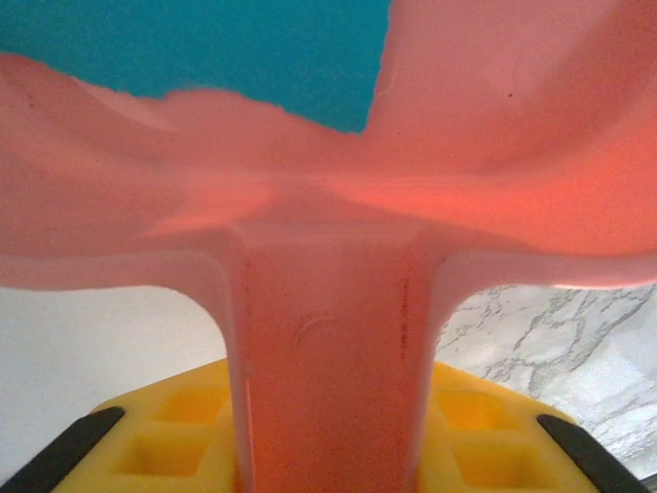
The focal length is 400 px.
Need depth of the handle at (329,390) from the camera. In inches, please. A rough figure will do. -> That's 2 in.
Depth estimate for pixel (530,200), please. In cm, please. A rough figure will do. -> 7 cm, roughly.
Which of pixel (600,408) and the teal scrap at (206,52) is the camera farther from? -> Pixel (600,408).
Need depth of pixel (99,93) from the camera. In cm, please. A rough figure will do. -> About 8 cm.
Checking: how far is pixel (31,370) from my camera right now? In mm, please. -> Somewhere near 123 mm.
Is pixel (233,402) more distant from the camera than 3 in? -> No
